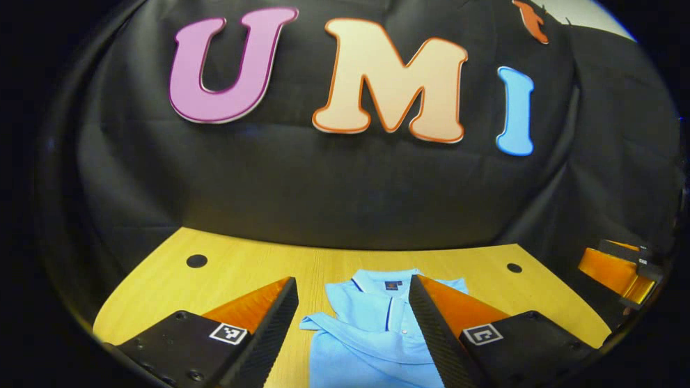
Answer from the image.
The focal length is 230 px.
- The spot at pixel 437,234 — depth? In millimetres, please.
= 542
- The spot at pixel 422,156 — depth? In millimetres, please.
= 452
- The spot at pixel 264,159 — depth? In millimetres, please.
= 439
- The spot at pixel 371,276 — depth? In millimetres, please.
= 439
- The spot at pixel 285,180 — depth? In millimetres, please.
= 461
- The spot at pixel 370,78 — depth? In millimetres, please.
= 388
